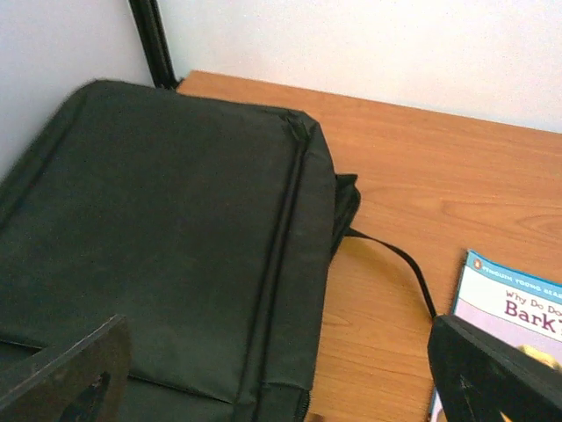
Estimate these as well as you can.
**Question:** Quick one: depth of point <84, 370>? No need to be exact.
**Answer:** 7 centimeters

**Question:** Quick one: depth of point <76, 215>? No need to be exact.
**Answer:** 33 centimeters

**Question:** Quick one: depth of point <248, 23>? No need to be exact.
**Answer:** 51 centimeters

